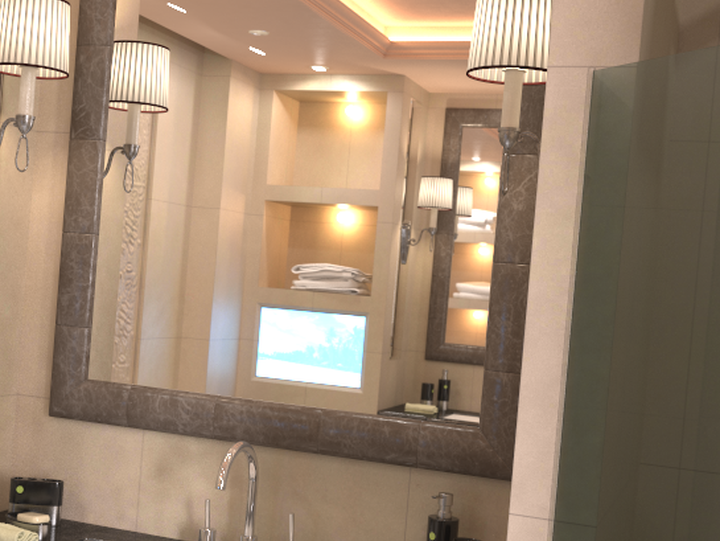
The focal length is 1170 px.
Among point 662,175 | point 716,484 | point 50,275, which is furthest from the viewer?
point 662,175

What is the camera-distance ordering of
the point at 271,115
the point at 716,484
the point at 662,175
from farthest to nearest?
the point at 662,175 > the point at 716,484 > the point at 271,115

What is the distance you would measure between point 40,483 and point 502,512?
1050 millimetres

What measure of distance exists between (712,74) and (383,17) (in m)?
1.87

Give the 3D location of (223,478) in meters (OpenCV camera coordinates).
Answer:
(-0.28, 0.42, 2.35)

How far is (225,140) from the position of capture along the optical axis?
2625 millimetres

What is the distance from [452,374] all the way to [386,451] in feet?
0.70

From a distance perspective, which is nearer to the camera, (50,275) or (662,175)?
(50,275)

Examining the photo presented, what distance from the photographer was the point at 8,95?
105 inches

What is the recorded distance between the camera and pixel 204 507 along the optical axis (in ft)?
8.63

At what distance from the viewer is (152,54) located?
2686 mm

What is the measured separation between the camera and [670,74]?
3998mm

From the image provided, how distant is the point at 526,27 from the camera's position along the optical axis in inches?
83.1

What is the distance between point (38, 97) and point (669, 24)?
4.88 ft

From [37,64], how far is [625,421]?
205 centimetres

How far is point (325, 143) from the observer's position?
8.37 ft

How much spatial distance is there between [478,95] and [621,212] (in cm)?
139

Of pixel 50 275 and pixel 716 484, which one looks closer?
pixel 50 275

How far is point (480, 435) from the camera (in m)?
2.41

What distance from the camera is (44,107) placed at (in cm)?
279

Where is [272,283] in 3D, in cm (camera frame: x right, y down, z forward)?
(-19, 3, 258)

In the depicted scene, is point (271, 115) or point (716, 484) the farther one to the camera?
point (716, 484)

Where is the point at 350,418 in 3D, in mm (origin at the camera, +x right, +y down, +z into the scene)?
(-20, 316, 2500)
